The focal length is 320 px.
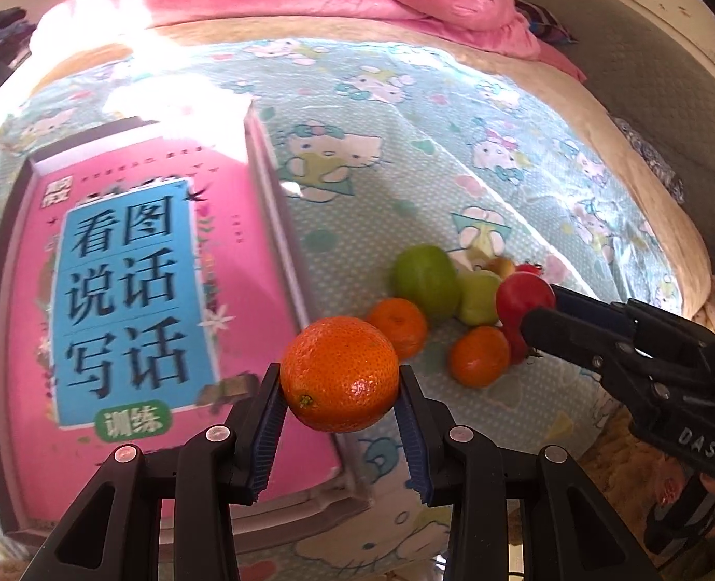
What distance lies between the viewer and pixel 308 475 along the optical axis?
0.463 feet

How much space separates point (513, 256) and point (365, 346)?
21.1cm

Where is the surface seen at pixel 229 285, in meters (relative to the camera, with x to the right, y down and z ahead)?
(-0.075, -0.003, 0.178)

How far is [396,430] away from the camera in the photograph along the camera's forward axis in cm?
17.1

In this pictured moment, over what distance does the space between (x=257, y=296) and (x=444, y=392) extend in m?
0.127

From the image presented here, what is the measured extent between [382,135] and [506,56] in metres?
0.776

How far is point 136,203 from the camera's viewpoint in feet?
0.606

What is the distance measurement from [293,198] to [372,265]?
0.077m

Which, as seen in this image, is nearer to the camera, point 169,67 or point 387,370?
point 387,370

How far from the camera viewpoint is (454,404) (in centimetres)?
18.5

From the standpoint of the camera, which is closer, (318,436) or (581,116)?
(318,436)

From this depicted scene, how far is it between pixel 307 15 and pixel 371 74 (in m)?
0.309

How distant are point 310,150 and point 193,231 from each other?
127 millimetres

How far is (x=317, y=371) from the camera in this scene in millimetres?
94

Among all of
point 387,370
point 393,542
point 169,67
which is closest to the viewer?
point 387,370

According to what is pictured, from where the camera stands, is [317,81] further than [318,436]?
Yes

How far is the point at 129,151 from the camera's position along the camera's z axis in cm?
19.9

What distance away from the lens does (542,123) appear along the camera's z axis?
0.432 meters

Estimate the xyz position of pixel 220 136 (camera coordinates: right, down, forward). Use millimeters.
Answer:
(-112, -128, 226)

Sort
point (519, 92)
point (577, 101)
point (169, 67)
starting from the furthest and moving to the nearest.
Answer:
point (577, 101)
point (519, 92)
point (169, 67)

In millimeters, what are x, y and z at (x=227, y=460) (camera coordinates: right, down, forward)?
(-33, 44, 69)

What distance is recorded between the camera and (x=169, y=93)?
26.0cm

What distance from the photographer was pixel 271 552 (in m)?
0.124
